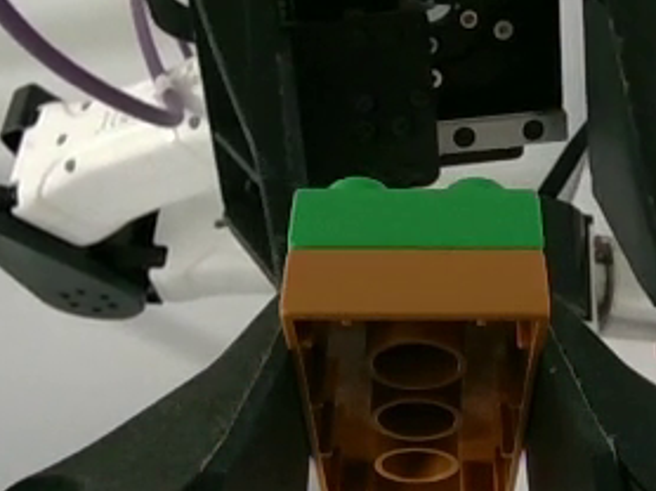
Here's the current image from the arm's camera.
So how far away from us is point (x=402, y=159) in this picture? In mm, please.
About 226 millimeters.
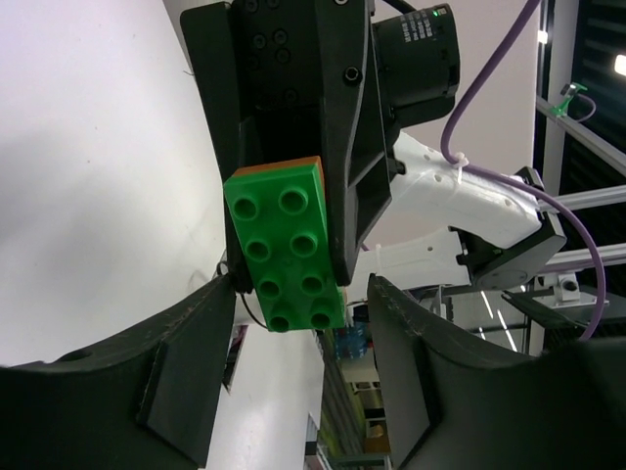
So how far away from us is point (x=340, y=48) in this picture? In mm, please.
About 153 millimeters.
